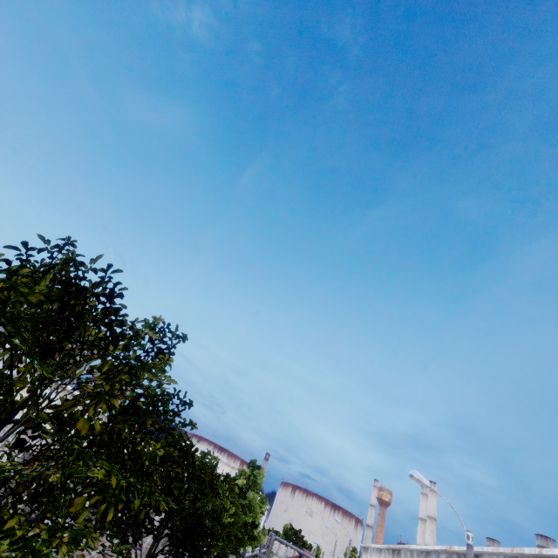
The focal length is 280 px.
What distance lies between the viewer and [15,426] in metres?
3.99

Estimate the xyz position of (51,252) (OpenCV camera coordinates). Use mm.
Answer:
(-4284, -500, 5242)

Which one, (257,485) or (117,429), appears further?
(257,485)

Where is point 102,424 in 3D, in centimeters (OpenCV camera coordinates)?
(-295, 243, 467)

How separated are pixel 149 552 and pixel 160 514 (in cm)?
992

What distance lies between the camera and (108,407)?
14.9 ft

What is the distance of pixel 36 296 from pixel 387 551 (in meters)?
48.1

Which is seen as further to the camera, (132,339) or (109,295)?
(132,339)

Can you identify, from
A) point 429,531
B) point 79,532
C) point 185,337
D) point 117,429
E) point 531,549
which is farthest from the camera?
point 429,531

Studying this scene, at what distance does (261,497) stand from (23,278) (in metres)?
44.5

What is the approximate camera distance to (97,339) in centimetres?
480

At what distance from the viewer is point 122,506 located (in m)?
4.00

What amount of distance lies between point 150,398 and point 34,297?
8.07 ft

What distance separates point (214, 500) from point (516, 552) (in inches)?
618

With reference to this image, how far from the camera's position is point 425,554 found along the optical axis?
970 inches

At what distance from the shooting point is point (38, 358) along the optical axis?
380cm

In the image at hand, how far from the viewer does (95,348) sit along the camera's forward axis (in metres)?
3.35

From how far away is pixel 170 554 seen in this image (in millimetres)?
12656

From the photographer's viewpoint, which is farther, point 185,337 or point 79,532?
point 185,337

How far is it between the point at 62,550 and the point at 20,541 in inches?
63.5

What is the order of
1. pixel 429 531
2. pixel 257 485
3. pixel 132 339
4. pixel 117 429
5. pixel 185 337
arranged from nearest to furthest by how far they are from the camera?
pixel 117 429 → pixel 132 339 → pixel 185 337 → pixel 257 485 → pixel 429 531

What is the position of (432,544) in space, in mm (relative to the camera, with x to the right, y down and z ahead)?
(38528, 66847, 70250)

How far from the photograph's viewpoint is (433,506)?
75.4 meters
